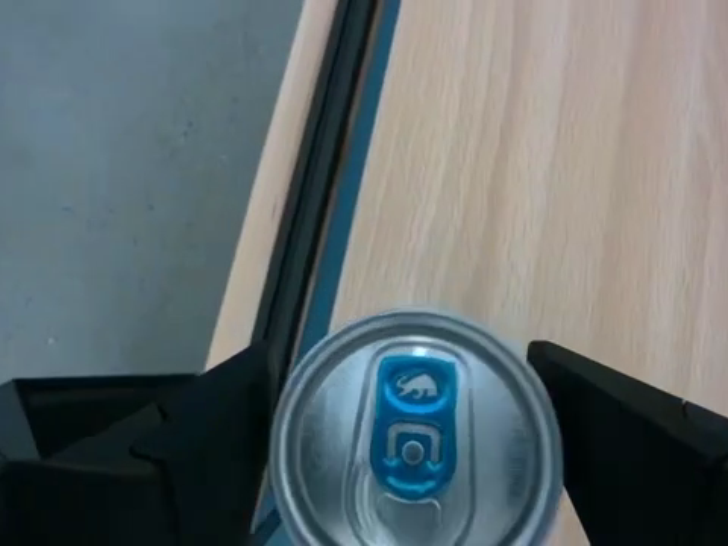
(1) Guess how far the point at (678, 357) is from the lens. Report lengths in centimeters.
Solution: About 21.5 centimeters.
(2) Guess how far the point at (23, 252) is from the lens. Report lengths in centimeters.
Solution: About 117.8 centimeters.
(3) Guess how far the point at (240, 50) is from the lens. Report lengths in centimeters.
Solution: About 126.1 centimeters.
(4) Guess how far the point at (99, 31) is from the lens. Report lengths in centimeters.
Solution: About 131.6 centimeters.
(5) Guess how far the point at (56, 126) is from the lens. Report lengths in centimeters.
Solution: About 125.3 centimeters.
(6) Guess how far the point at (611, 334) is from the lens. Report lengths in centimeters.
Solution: About 22.0 centimeters.
